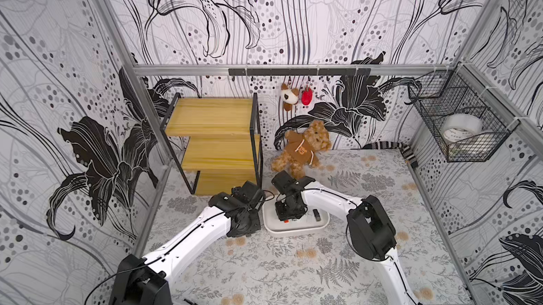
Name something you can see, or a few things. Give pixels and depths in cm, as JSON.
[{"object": "white tape roll", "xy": [459, 126], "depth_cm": 73.5}, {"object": "black wire basket", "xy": [468, 121], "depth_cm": 73.9}, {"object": "striped fabric piece", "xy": [406, 149], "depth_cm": 123.4}]
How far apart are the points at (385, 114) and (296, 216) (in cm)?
62.8
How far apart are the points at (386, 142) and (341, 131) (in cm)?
23.8
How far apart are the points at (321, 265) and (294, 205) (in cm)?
24.3
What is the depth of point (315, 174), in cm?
115.0
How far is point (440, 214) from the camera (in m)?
1.054
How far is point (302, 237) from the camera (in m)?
0.952
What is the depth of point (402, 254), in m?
0.906
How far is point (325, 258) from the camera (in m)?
0.900
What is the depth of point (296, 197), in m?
0.756
